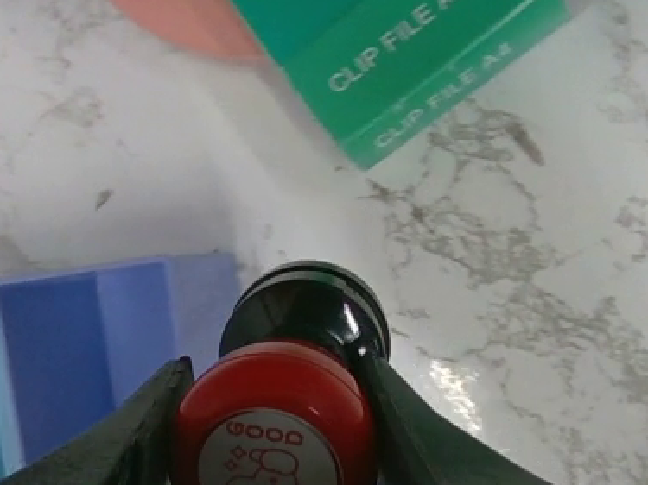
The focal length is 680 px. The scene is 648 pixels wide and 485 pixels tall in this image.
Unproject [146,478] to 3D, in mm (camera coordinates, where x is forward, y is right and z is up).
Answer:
(83, -23, -30)

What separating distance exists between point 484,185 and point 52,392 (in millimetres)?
191

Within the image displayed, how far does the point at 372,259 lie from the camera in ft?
0.922

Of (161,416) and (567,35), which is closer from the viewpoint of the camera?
(161,416)

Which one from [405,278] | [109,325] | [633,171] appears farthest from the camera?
[109,325]

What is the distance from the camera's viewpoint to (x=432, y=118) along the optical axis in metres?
0.241

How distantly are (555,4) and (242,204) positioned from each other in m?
0.143

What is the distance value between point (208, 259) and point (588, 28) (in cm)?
16.5

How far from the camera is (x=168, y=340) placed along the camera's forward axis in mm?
305

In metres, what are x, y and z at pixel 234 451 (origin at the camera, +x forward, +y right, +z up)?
(0.104, -0.014, -0.033)

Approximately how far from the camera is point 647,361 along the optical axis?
0.834 feet

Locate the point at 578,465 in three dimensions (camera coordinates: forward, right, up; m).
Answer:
(0.261, 0.098, -0.086)

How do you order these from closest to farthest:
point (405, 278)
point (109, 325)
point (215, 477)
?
point (215, 477) → point (405, 278) → point (109, 325)

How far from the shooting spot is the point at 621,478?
10.14 inches

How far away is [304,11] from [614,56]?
11.4 centimetres

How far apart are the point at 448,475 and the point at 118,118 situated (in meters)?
0.267

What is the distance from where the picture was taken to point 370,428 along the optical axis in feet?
0.361

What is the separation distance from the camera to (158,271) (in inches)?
12.00

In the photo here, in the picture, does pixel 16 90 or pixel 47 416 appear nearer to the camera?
pixel 47 416

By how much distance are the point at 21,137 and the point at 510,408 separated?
257 millimetres

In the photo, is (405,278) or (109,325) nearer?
(405,278)

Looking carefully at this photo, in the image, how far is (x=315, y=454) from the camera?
0.103 metres

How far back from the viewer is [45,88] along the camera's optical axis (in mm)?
321
